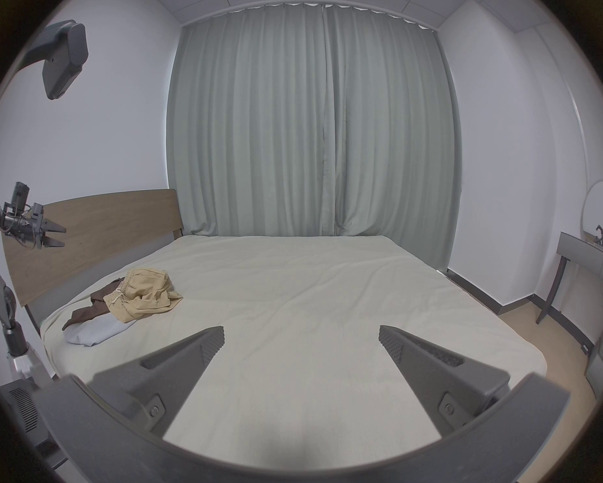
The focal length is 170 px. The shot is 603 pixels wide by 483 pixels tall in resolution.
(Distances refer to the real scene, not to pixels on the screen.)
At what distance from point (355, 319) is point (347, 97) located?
158.1 centimetres

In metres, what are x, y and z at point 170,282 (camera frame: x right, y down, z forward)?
(-0.559, 0.172, 0.590)

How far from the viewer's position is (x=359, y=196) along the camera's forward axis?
1351 millimetres

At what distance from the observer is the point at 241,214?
1.45 metres

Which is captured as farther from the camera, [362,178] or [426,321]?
[362,178]

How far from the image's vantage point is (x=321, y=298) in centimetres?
59.1

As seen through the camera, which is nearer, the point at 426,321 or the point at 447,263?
the point at 426,321

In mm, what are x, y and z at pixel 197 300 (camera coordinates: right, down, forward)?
(-400, 226, 558)

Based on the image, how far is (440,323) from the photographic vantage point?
0.41 meters

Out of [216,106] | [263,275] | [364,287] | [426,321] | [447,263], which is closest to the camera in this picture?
[426,321]

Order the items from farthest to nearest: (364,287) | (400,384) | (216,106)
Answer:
(216,106), (364,287), (400,384)

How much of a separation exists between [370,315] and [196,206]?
1614 millimetres

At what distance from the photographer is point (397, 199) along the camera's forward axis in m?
1.32

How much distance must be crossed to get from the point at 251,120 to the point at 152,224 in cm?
119.6

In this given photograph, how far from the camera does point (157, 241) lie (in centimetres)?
116.2

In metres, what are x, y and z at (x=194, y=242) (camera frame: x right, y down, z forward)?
(-0.904, 0.004, 1.272)

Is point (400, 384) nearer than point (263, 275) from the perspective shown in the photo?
Yes

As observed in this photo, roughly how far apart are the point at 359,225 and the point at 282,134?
3.295ft

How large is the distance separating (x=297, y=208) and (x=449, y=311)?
1.27 meters

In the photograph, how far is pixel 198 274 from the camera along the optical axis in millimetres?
753

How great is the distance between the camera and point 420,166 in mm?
1217

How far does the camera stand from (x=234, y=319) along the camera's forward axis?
480mm

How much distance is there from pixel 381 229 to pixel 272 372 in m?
1.44
